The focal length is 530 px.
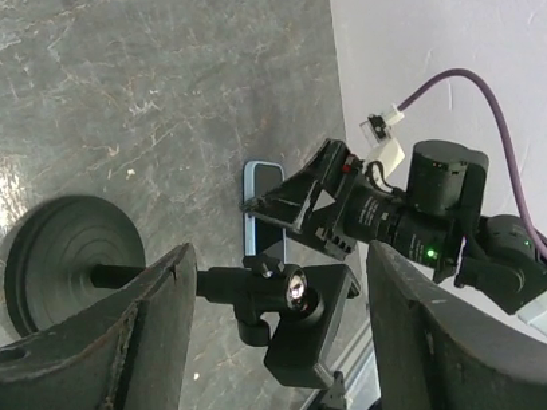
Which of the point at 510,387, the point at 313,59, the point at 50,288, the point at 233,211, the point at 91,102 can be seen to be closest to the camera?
the point at 510,387

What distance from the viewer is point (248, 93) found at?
59.1 centimetres

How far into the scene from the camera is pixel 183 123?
19.23 inches

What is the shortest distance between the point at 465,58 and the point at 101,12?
1.918 feet

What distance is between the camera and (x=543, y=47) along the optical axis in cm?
74.1

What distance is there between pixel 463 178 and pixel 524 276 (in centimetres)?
10.2

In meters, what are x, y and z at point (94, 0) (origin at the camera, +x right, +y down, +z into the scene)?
(-0.137, -0.156, 0.396)

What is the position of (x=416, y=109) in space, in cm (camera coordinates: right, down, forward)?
(22.9, -15.3, 83.0)

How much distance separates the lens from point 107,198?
0.41m

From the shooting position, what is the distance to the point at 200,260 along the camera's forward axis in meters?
0.51

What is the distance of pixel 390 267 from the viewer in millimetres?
118

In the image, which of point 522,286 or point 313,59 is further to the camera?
point 313,59

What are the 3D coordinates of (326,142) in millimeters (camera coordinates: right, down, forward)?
(54, -63, 528)

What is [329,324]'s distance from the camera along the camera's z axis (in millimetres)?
294

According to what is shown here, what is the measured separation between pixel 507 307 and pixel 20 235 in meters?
0.40

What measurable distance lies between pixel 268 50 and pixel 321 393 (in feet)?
1.53

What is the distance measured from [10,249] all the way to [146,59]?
0.650 ft

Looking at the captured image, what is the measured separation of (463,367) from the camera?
0.07 metres

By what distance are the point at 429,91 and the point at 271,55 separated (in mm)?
311

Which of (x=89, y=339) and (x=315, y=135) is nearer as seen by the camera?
(x=89, y=339)

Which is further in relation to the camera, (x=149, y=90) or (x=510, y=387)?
(x=149, y=90)

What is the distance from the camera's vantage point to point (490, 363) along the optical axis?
0.07 m

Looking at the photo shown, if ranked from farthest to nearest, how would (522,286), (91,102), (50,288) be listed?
(522,286) > (91,102) > (50,288)
